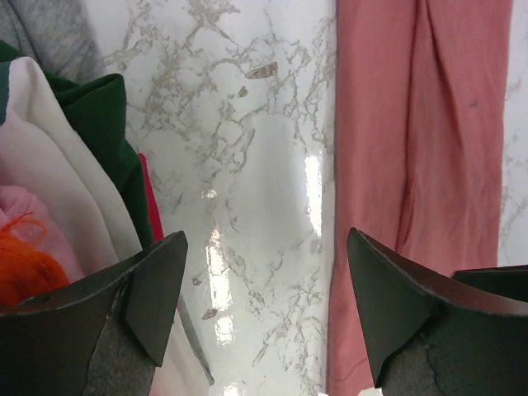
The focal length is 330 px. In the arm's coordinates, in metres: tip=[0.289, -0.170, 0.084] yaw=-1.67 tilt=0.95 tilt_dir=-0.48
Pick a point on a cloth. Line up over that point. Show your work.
Cloth: at (422, 63)
Spot straight below the gripper: (216, 225)
Gap right in the image: about 0.188 m
Gap up in the image: about 0.136 m
Image right, in the arm's axes = (cos(yaw), sin(yaw)) = (cos(-1.67), sin(-1.67)) = (-0.099, -0.995)
Image up, in the arm's axes = (-sin(yaw), cos(yaw)) = (0.995, -0.099)
Move = gap right * image right + gap up * image up = 0.188 * (-0.099, -0.995) + 0.136 * (0.995, -0.099) = (0.117, -0.201) m
Goal = tip + move = (0.289, -0.170) + (0.117, -0.201) = (0.406, -0.371) m
Length of the move = sqrt(0.117^2 + (-0.201)^2) = 0.233 m
Lined up before the move (within 0.02 m)? 0.233 >= 0.02, so no
